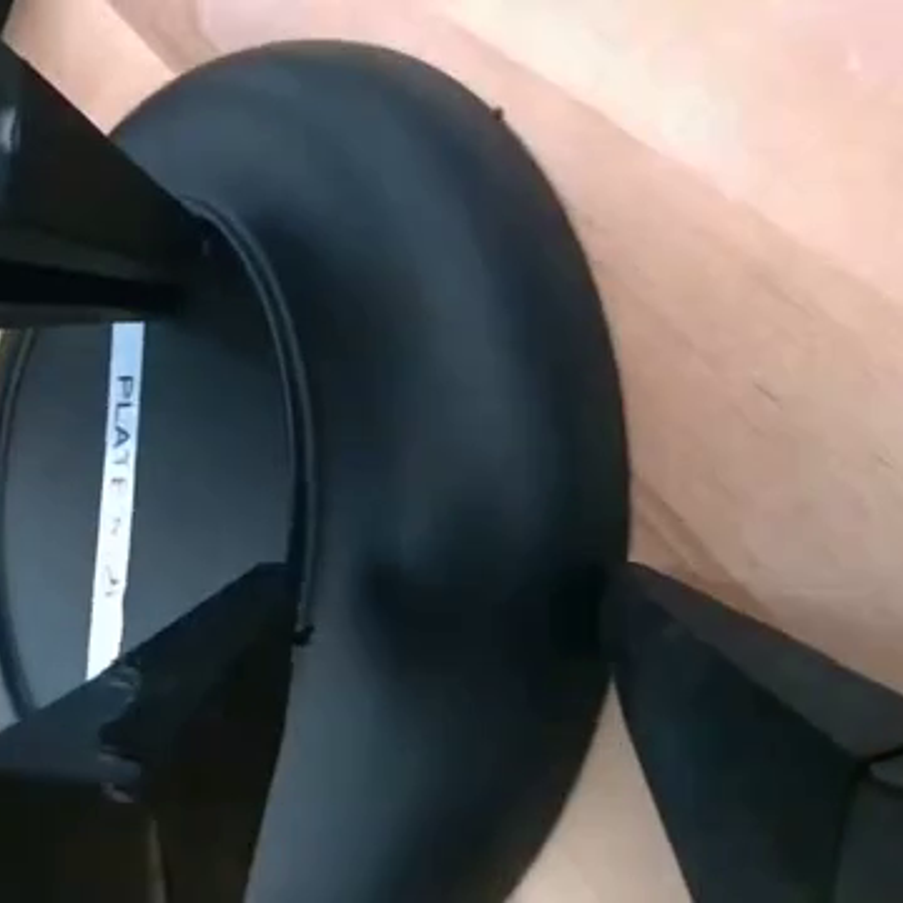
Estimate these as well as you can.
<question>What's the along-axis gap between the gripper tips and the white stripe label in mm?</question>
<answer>43 mm.</answer>
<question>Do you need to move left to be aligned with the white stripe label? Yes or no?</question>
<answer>Yes.</answer>
